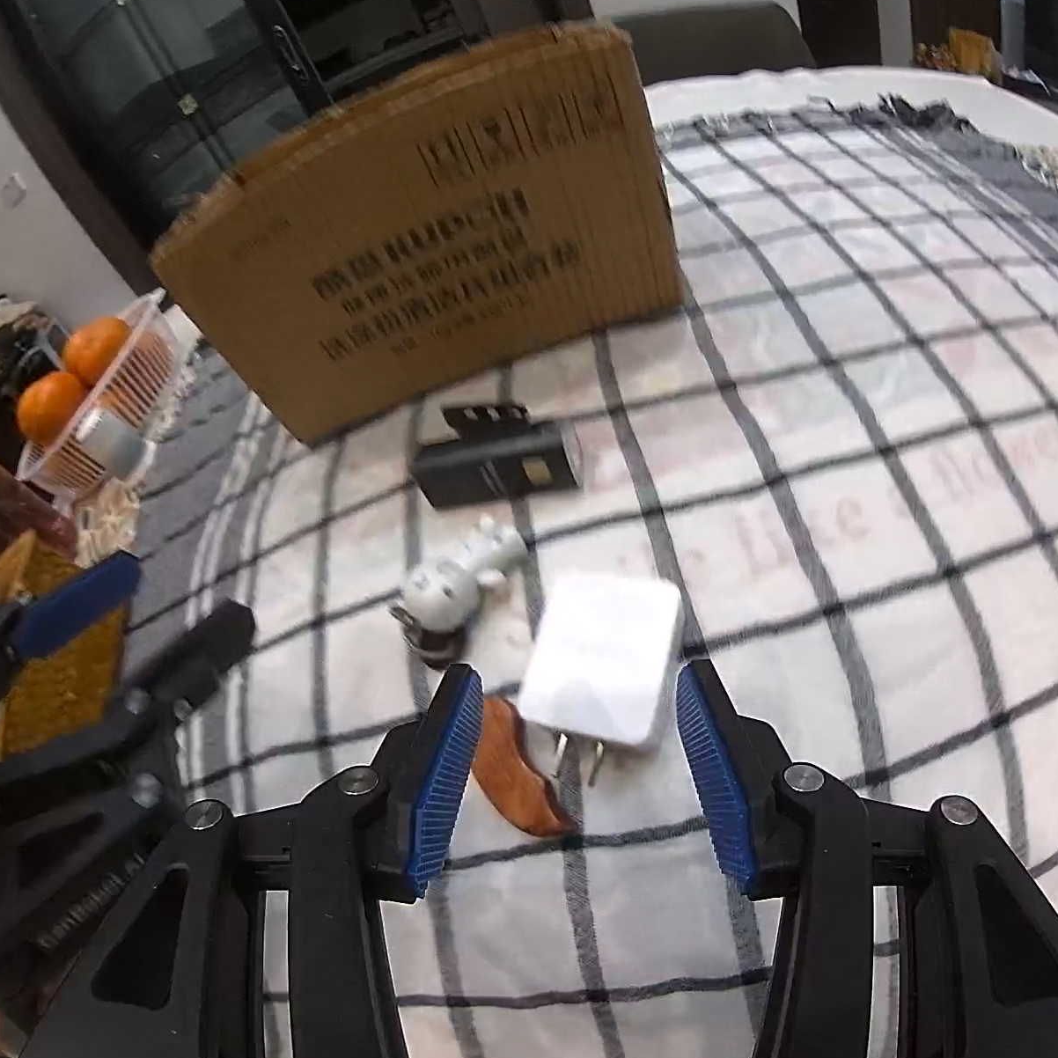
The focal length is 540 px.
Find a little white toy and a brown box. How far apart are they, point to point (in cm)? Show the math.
Little white toy: at (438, 599), depth ≈ 18.5 cm
Brown box: at (468, 218), depth ≈ 19.8 cm
Difference across the image ≈ 15.6 cm
Depth difference = 19.8 - 18.5 = 1.3 cm
Total distance = √(difference across the image² + depth difference²) = √(15.6² + 1.3²) = 15.7 cm
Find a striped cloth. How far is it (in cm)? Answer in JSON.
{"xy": [943, 468], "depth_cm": 18.5}
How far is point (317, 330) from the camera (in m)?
0.23
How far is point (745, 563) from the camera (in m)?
0.19
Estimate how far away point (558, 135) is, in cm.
17.2
